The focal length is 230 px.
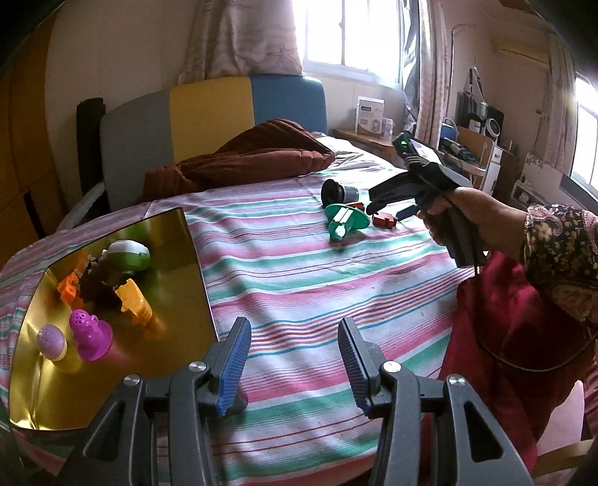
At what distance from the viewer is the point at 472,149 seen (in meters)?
1.45

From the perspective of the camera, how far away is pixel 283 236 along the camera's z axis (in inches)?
13.28

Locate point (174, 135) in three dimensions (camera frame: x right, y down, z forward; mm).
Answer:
(-516, -542, 788)

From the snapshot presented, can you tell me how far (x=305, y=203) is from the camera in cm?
43.1

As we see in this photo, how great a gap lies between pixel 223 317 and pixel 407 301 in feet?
0.66

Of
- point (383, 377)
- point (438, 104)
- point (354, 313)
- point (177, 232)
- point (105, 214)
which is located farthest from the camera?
point (438, 104)

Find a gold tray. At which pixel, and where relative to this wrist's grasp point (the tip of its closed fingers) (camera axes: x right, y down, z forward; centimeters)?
[183, 261], offset (-14.8, -3.4, 15.3)

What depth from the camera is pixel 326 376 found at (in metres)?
0.17

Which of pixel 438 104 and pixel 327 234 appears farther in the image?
pixel 438 104

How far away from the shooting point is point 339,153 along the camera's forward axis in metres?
0.72

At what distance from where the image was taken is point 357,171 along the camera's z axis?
0.61 meters

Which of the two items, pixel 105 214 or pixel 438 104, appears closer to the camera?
pixel 105 214

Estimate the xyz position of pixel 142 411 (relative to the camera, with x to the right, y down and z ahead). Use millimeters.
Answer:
(-51, 51, 52)

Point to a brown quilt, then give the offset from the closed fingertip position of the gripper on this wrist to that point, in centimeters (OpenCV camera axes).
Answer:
(242,157), offset (-12.2, -27.9, 36.6)

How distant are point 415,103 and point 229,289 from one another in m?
1.81

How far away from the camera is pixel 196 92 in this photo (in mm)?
741

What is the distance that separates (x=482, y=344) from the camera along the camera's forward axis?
0.532ft

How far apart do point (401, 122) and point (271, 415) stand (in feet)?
6.28

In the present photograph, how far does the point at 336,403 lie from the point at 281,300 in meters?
0.12
